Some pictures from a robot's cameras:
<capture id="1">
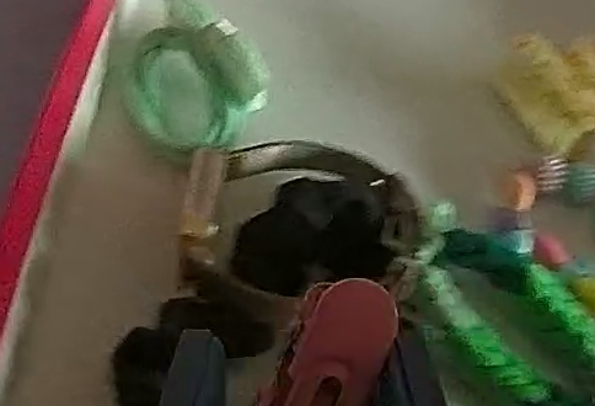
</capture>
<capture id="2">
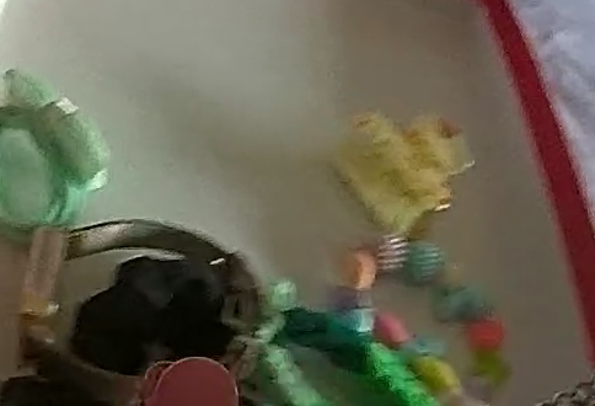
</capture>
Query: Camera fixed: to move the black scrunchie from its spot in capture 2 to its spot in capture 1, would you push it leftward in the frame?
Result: No.
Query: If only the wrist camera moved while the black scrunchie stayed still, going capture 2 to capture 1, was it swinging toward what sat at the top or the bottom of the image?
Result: The bottom.
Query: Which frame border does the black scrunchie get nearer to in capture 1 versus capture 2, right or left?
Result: Right.
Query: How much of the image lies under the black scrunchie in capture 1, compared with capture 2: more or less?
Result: More.
